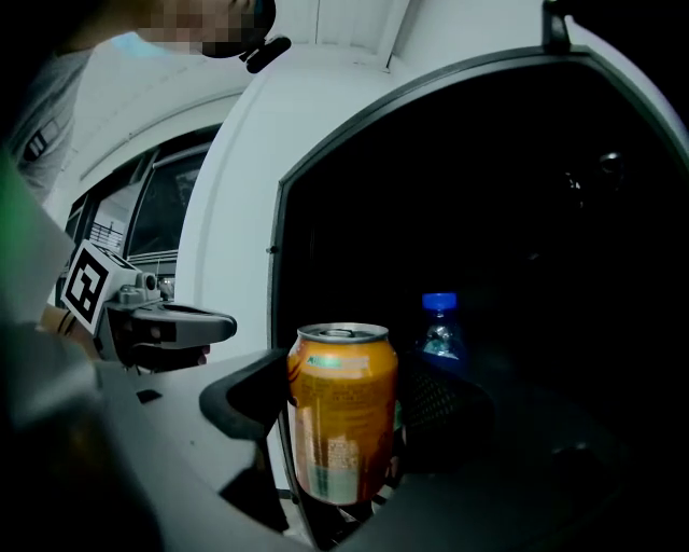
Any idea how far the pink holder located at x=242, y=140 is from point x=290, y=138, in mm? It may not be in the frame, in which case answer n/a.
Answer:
n/a
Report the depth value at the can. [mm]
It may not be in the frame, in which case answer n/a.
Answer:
56 mm
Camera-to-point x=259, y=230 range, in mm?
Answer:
473 mm
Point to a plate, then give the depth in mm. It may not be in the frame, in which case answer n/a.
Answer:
n/a
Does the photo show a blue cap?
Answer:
Yes
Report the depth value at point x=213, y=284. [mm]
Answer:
429 mm
